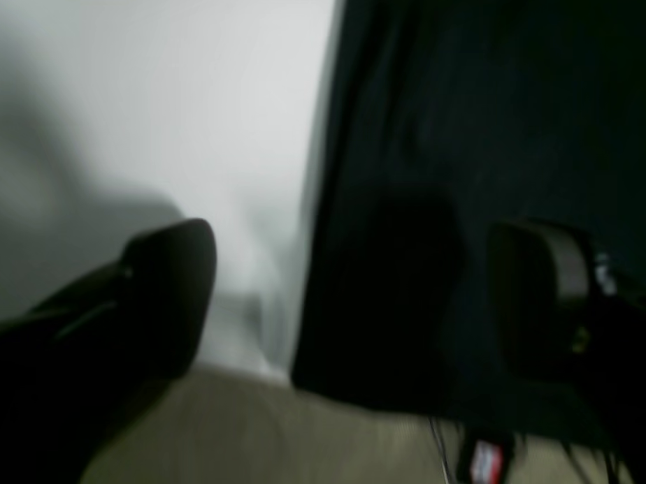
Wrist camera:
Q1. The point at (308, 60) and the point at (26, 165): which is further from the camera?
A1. point at (26, 165)

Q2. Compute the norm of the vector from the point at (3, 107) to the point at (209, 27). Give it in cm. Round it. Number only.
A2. 9

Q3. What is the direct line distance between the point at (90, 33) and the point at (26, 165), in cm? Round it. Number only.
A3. 6

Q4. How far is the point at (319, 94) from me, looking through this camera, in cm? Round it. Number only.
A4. 14

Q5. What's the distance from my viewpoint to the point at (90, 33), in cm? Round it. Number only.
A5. 16

